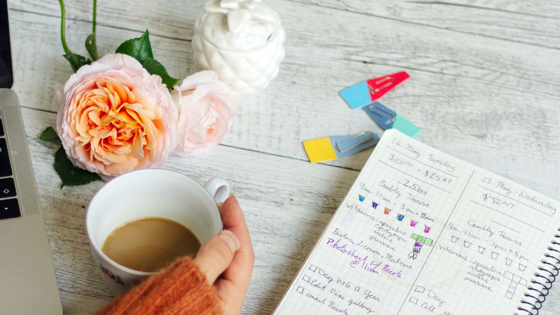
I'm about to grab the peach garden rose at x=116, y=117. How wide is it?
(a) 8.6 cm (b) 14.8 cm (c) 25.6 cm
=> (a) 8.6 cm
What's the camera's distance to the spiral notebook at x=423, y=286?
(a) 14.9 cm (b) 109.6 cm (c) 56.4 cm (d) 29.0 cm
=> (c) 56.4 cm
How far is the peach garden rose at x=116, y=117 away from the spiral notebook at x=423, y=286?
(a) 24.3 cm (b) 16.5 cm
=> (a) 24.3 cm
